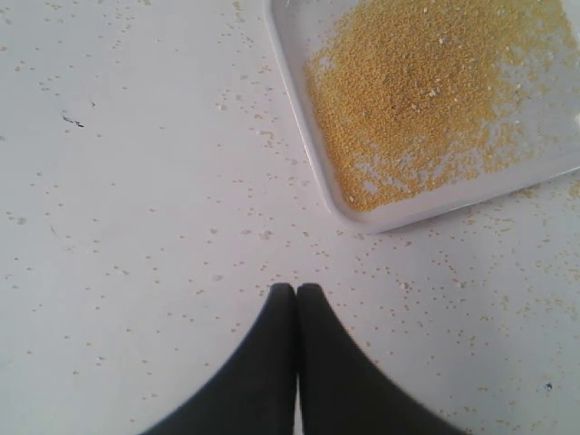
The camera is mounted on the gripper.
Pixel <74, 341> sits 26.4 centimetres from the camera.
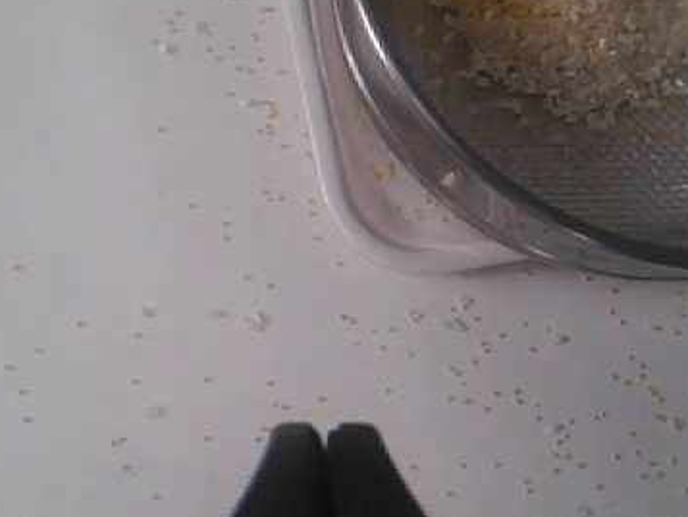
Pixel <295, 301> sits 29.7 centimetres from the camera.
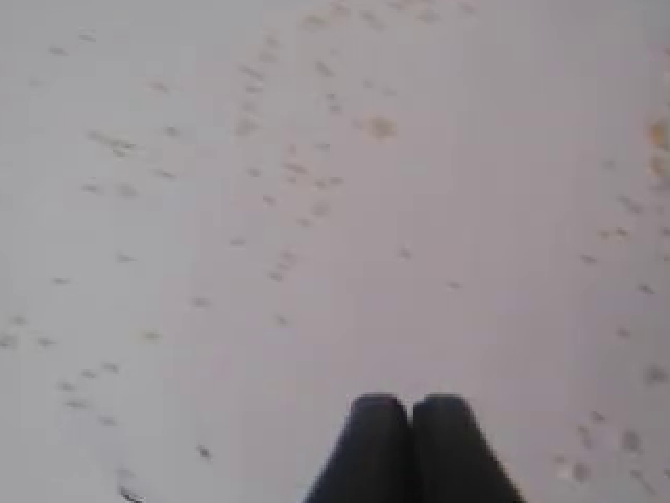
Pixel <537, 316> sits 22.1 centimetres from the camera.
